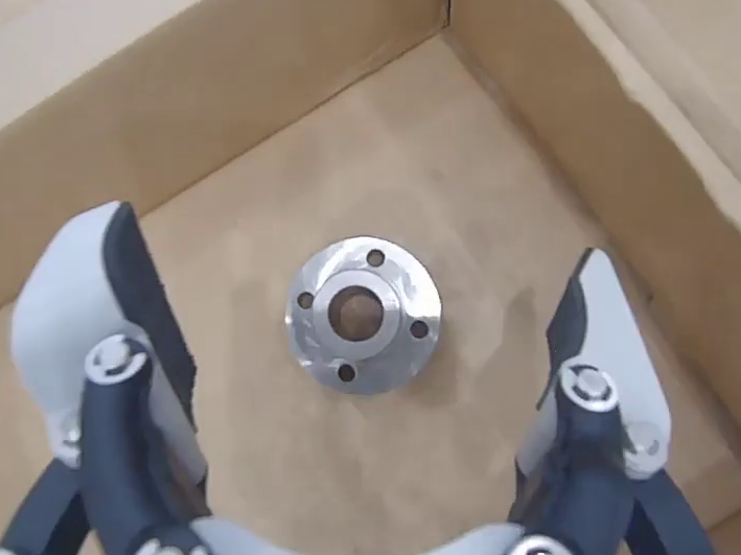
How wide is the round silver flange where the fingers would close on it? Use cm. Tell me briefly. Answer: Best guess: 5.6 cm.
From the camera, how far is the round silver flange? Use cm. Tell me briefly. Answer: That's 17.5 cm.
